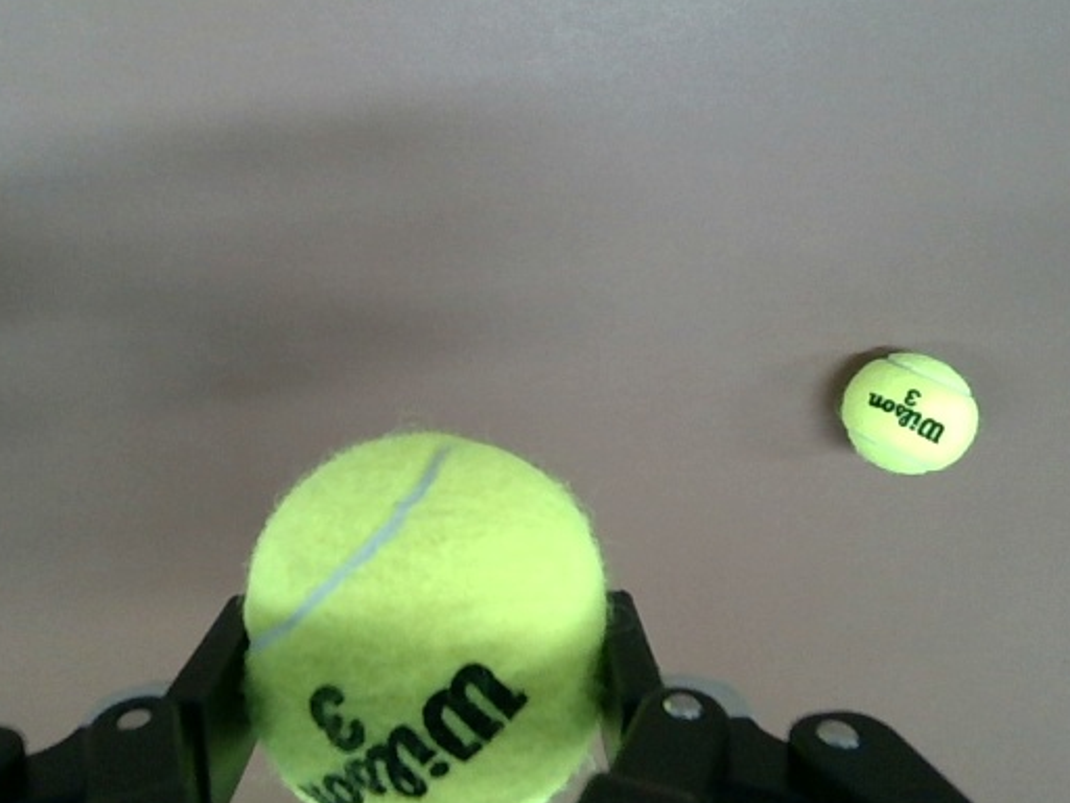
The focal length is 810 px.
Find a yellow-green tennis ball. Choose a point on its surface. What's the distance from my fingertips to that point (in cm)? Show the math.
Where the fingertips would meet: at (430, 626), depth ≈ 16.4 cm
Yellow-green tennis ball: at (429, 590), depth ≈ 11.4 cm
Ahead = object depth - fingertip depth = 11.4 - 16.4 = -5.0 cm
Right of the fingertips ≈ 0.3 cm
Down from the fingertips ≈ -2.3 cm
Total distance = sqrt(ahead^2 + right^2 + down^2) = sqrt((-5.0)^2 + 0.3^2 + (-2.3)^2) = 5.5 cm
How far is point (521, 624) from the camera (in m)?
0.115
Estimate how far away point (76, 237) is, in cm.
45.0
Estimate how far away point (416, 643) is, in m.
0.112
